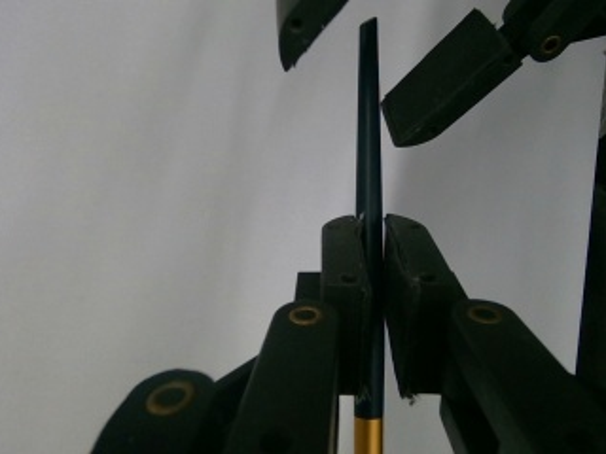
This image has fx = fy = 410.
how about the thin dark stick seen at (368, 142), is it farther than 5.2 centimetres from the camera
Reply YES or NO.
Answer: YES
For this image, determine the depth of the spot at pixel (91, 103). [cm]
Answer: 22.9
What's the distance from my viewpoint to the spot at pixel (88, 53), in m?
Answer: 0.234
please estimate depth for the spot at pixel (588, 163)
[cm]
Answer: 20.8
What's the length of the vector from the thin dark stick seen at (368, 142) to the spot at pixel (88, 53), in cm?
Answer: 20.9
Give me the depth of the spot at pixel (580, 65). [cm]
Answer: 21.7
